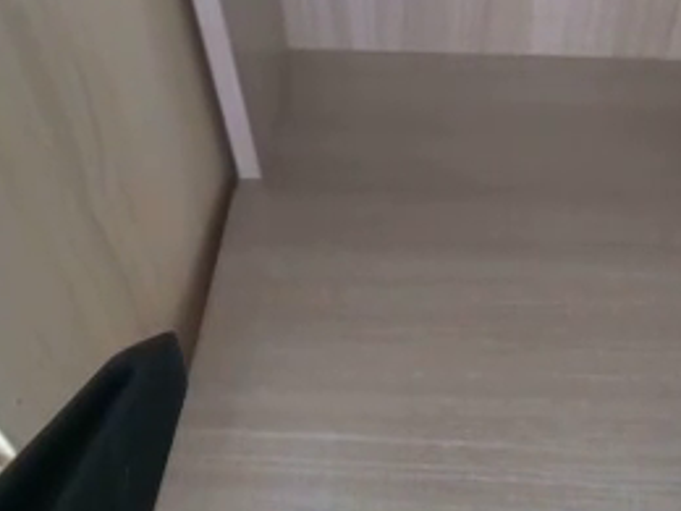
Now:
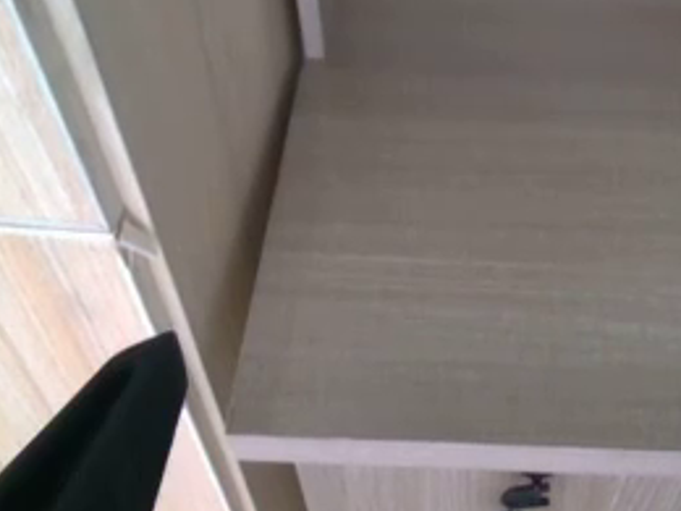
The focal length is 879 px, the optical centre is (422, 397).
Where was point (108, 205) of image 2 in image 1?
out of view
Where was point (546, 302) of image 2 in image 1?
[497, 491]
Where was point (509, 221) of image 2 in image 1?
[460, 384]
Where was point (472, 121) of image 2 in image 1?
[424, 256]
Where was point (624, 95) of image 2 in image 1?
[596, 221]
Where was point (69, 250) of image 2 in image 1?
out of view
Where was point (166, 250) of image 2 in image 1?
hidden
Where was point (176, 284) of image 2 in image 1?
hidden
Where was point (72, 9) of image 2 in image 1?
out of view
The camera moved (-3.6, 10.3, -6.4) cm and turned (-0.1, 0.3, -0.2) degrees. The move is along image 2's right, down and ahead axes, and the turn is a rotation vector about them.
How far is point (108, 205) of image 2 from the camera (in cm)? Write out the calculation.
In image 1: out of view, so can't triangulate
Depth by eye ≈ 38.7 cm
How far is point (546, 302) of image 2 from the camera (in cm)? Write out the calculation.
In image 1: (497, 491)
Lens distortion: small
Corrected for the turn = (497, 491) rotated by (0.1, -0.3, 0.2) degrees = (492, 490)
Parallax in y = 490 - 302 = 188 px
Pixels from centre = 490 - 397 = 93 px
Depth = (focal length × move down - pixels from centre × move ahead) / parallax = (879 × 10.3 - 93 × (-6.4)) / 188 = (9053.7 - (-595.2)) / 188 = 9648.9 / 188 = 51.3 cm
